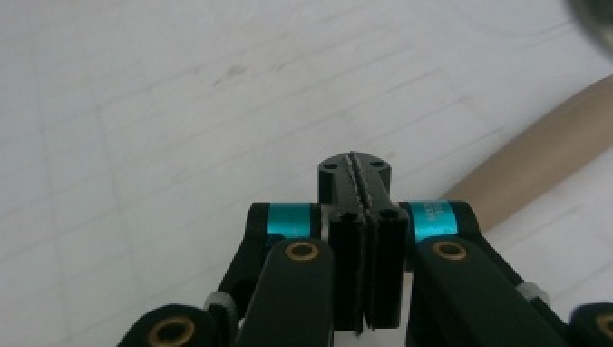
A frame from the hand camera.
The camera sees point (109, 93) at a depth of 184 mm.
The distance separating point (194, 138) and point (514, 228) is roughly 125 mm.
The photo places point (356, 44) at a depth of 188 mm.
